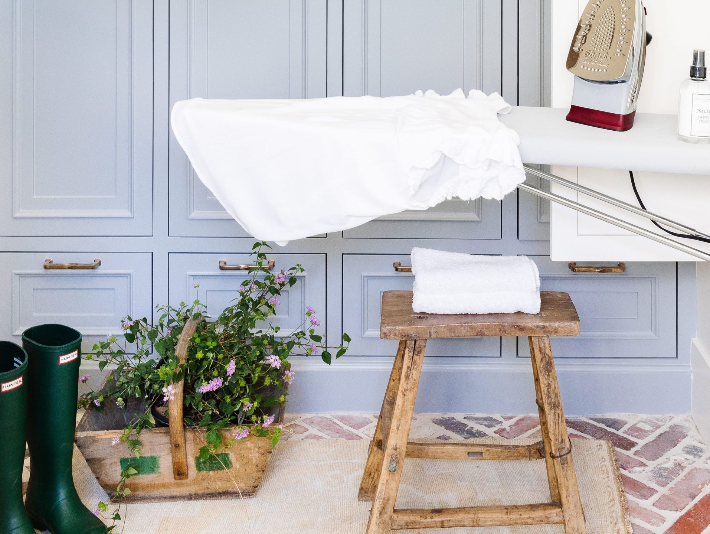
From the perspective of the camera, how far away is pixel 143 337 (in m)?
2.35

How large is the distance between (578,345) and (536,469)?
54cm

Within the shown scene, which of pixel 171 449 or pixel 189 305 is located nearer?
pixel 171 449

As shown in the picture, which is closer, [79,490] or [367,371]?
[79,490]

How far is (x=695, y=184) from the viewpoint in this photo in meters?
1.92

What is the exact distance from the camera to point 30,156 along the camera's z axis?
2.60m

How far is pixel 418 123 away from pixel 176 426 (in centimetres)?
100

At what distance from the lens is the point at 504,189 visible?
1.52m

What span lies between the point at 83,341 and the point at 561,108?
175cm

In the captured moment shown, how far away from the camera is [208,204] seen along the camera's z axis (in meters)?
2.60

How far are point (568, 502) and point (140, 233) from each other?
1.61m

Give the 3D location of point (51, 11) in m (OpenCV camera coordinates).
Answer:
(-0.97, -0.81, 2.53)

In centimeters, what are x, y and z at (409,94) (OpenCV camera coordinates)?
(17, -55, 252)

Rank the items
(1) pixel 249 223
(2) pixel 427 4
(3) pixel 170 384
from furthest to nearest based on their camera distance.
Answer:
(2) pixel 427 4
(3) pixel 170 384
(1) pixel 249 223

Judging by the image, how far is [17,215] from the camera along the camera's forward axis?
2617 mm

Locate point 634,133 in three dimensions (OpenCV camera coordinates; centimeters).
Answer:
(57, -27, 159)

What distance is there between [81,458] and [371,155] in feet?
4.86

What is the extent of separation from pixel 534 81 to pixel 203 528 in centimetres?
163

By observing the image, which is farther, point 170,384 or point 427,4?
point 427,4

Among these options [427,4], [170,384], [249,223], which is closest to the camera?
[249,223]

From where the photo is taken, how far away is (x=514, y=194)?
2.55m

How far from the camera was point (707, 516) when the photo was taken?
1.98m

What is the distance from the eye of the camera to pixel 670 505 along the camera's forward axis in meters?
2.03
